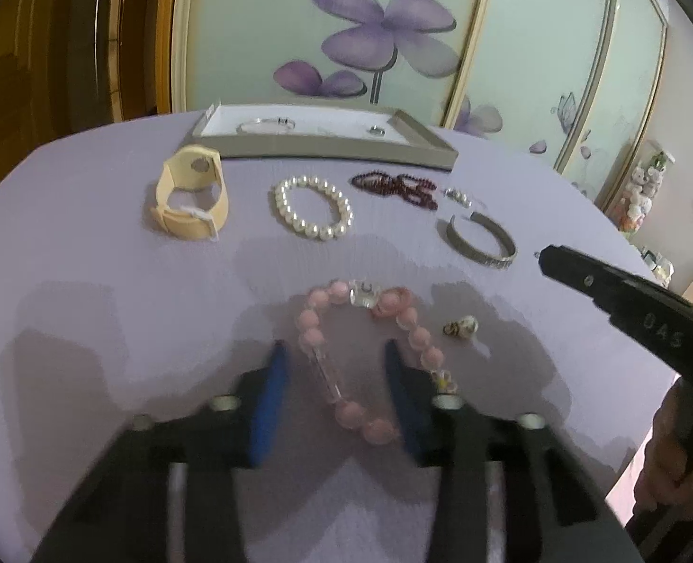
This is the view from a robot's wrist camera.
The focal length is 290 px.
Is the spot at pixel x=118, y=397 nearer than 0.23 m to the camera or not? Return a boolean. true
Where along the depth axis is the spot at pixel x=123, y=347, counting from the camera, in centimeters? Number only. 11.1
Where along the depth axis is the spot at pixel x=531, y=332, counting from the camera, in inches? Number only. 6.7
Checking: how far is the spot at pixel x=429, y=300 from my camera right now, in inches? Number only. 6.8
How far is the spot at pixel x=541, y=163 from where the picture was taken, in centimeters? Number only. 55.7
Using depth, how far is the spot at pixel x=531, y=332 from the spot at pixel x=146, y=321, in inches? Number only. 9.3
